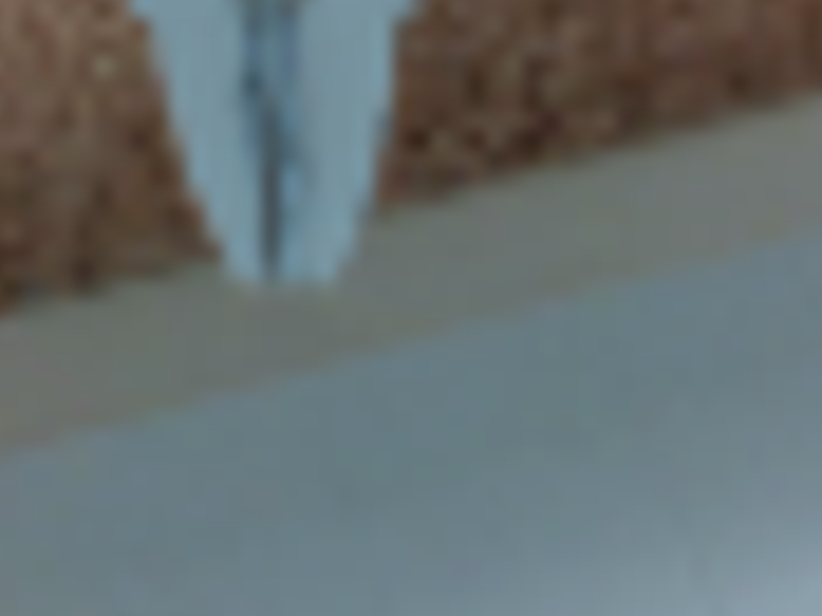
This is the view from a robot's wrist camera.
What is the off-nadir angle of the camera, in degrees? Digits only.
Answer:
21
